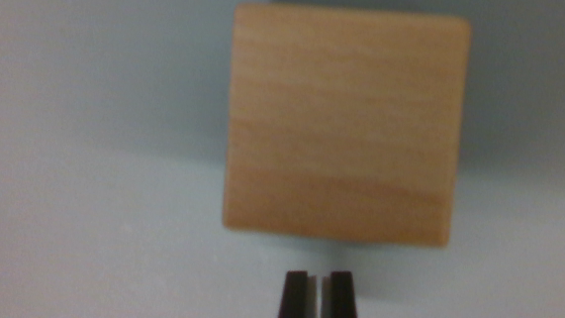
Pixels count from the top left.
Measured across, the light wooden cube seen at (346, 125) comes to 4.4 cm.
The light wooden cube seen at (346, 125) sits 11.4 cm from the camera.
